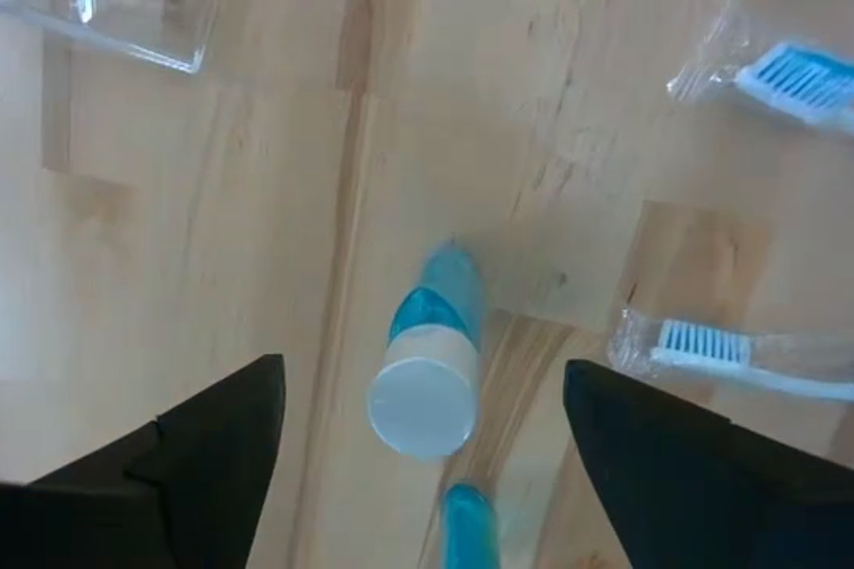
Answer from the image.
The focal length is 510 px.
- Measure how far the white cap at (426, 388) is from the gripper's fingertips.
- About 0.8 cm straight-line.
